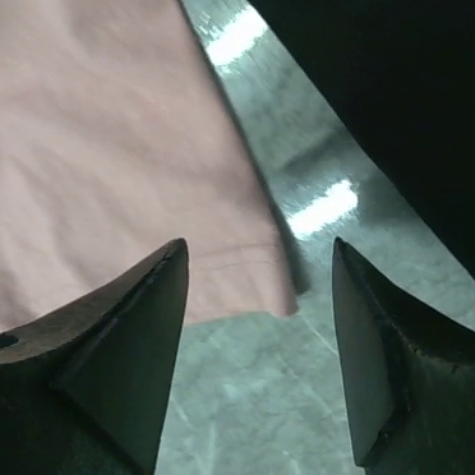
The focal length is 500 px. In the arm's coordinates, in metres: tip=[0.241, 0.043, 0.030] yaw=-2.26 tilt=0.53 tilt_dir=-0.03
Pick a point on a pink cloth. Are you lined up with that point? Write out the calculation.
Pink cloth: pixel (49, 135)
Going straight down, the gripper lands at: (283, 218)
Gap right in the image: about -0.092 m
Gap up in the image: about 0.019 m
Image right, in the arm's axes = (cos(yaw), sin(yaw)) = (cos(-2.26), sin(-2.26)) = (-0.636, -0.772)
Image up, in the arm's axes = (-sin(yaw), cos(yaw)) = (0.772, -0.636)
Move = gap right * image right + gap up * image up = -0.092 * (-0.636, -0.772) + 0.019 * (0.772, -0.636) = (0.073, 0.059) m
New position = tip + move = (0.241, 0.043) + (0.073, 0.059) = (0.314, 0.102) m
Distance to move = sqrt(0.073^2 + 0.059^2) = 0.094 m
Lined up (within 0.02 m)? 0.094 >= 0.02, so no
